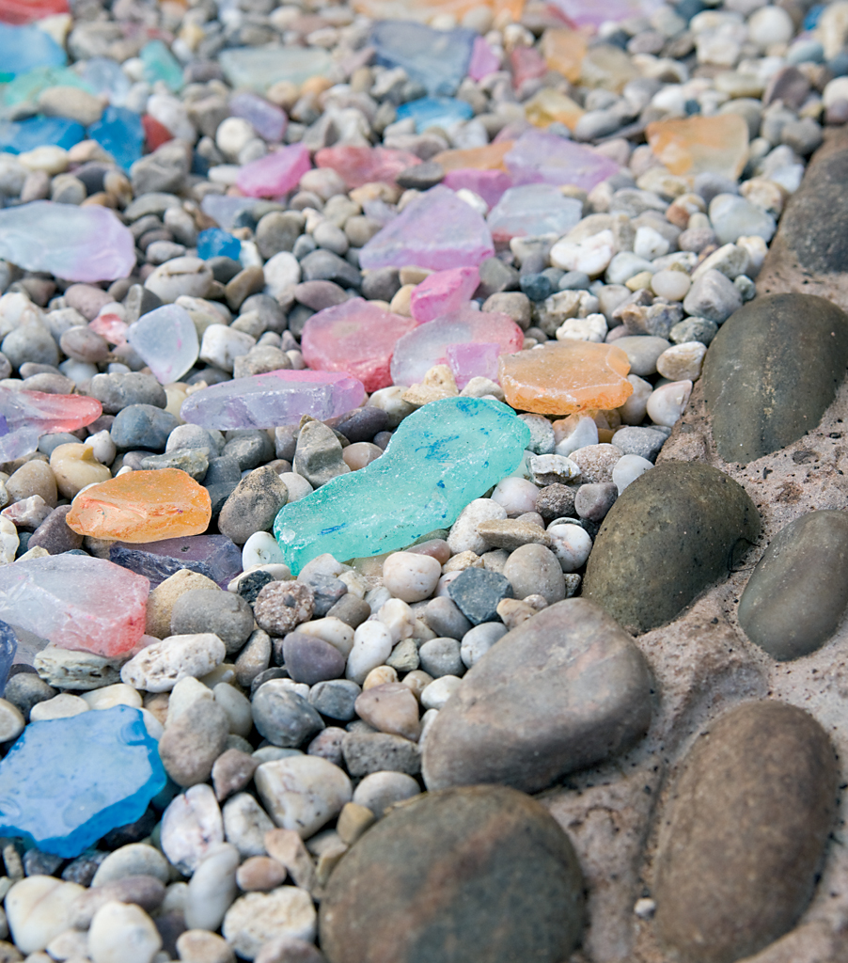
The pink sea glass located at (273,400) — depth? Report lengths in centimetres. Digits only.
54.4

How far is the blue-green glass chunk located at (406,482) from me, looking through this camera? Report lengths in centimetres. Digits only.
50.9

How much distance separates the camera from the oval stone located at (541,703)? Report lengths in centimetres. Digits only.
42.2

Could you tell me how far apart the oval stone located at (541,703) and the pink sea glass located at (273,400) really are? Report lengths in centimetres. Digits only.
19.2

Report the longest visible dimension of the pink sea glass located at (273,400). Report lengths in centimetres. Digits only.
7.8

